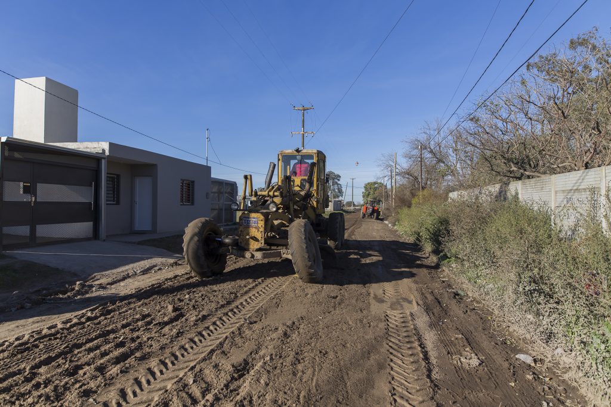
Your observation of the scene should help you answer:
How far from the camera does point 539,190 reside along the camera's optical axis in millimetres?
8375

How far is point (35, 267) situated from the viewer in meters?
7.85

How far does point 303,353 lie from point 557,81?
10.8 m

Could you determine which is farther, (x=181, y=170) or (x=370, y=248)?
(x=181, y=170)

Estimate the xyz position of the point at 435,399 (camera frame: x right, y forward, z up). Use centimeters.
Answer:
(115, 331, -174)

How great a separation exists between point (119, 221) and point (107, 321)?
1018 centimetres

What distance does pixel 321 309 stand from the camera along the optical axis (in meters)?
5.76

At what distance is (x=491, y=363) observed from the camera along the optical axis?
13.4 ft

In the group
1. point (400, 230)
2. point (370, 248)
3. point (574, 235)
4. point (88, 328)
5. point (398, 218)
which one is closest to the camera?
point (88, 328)

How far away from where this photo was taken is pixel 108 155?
40.1 feet

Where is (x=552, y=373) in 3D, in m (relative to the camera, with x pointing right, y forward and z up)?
(2.56, 3.86, -1.77)

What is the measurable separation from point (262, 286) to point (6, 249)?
6501 mm

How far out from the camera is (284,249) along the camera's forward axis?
7.49m

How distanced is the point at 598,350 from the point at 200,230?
20.5 ft

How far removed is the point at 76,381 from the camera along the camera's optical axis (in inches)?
137

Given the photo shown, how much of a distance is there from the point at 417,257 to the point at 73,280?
9.01 metres

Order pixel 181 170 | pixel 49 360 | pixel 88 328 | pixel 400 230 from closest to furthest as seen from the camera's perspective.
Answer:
1. pixel 49 360
2. pixel 88 328
3. pixel 181 170
4. pixel 400 230

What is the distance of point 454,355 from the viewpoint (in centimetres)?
428

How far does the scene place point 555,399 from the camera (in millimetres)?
3408

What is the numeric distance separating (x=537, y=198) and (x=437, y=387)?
259 inches

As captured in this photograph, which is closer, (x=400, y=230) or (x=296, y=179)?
(x=296, y=179)

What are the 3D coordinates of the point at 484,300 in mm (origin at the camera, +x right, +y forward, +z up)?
(2964, 6164, -1598)

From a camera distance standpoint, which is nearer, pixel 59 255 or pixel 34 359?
pixel 34 359
